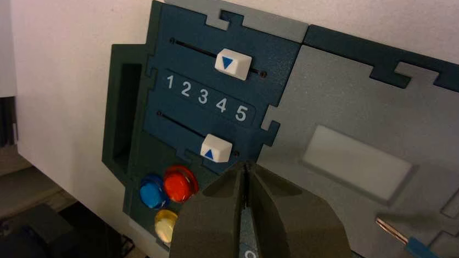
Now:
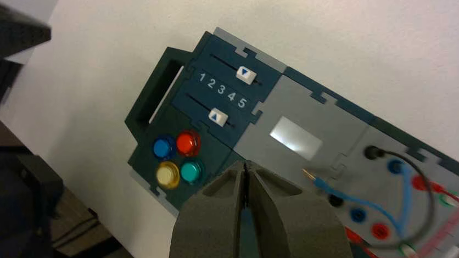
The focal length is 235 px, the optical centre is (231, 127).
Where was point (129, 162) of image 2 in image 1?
[124, 211]
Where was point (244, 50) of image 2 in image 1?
[221, 15]
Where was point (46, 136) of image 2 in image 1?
[62, 167]
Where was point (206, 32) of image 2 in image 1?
[153, 2]
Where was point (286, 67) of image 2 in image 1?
[306, 28]
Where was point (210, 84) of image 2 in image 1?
[184, 92]
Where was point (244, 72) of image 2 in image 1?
[226, 63]
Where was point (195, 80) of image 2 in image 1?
[163, 89]
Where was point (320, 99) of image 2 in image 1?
[395, 78]
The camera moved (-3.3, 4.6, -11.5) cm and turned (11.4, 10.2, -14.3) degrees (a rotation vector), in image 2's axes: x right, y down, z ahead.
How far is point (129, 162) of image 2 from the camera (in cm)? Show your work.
Same point in image 1: (124, 211)
Lens distortion: small
Without the rotation = (124, 211) rotated by (-11.4, -10.2, 14.3) degrees = (26, 240)
Disparity in x = 26 - 129 = -103 px
Pixels from centre = 26 - 231 = -205 px
Depth = (focal length * move right - pixels from centre * move ahead) / disparity = (235 * (-3.3) - (-205) * (-11.5)) / (-103) = (-775.5 - 2357.5) / (-103) = -3133 / (-103) = 30.4 cm
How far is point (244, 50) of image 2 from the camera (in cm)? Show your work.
Same point in image 1: (221, 15)
Lens distortion: small
Without the rotation = (221, 15) rotated by (-11.4, -10.2, 14.3) degrees = (202, 63)
Disparity in x = 202 - 244 = -42 px
Pixels from centre = 202 - 231 = -29 px
Depth = (focal length * move right - pixels from centre * move ahead) / disparity = (235 * (-3.3) - (-29) * (-11.5)) / (-42) = (-775.5 - 333.5) / (-42) = -1109 / (-42) = 26.4 cm
